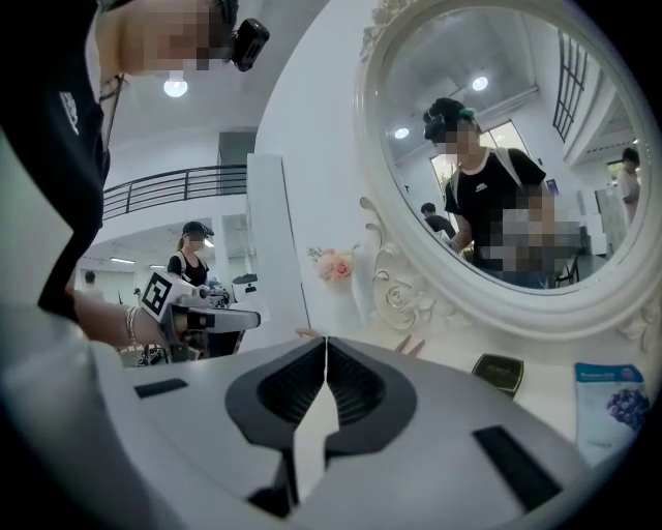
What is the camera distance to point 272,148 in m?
1.245

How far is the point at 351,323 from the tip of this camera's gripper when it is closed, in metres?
0.313

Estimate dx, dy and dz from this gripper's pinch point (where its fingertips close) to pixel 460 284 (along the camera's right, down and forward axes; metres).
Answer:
(0.194, -0.022, 0.081)

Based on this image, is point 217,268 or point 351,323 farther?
point 217,268

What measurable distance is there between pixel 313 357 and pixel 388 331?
1.017 ft

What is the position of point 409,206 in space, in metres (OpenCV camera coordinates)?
(0.147, -0.106, 0.270)

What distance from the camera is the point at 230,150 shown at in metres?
3.133

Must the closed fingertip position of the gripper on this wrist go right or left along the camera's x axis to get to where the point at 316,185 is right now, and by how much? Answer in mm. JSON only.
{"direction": "left", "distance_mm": 56}

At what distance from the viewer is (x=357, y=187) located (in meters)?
0.392

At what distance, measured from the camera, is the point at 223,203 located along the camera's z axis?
2.969 m

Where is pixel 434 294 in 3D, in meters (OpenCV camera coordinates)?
(0.181, 0.056, 0.242)

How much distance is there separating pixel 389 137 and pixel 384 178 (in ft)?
0.345

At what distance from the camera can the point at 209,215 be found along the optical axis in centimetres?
279.4

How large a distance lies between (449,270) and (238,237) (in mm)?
3704

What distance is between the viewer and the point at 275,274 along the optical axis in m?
0.965

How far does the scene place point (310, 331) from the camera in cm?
86.3

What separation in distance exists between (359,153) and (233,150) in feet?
15.348

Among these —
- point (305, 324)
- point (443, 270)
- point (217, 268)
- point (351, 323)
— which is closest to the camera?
point (443, 270)

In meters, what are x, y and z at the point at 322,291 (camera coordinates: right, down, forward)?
(-0.045, 0.145, 0.774)

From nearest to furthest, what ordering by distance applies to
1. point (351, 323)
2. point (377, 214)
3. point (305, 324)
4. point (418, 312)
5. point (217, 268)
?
point (418, 312) → point (377, 214) → point (351, 323) → point (305, 324) → point (217, 268)

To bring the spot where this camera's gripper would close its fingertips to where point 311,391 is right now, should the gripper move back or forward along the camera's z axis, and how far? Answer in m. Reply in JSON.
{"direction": "back", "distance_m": 0.020}

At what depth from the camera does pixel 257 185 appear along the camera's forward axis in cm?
96.1

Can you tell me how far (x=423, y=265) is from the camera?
0.786 ft

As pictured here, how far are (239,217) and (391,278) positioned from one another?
3699 mm

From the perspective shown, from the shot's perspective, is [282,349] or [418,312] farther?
[418,312]

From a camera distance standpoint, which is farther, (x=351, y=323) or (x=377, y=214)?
(x=351, y=323)

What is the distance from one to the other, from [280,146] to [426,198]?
1206 millimetres
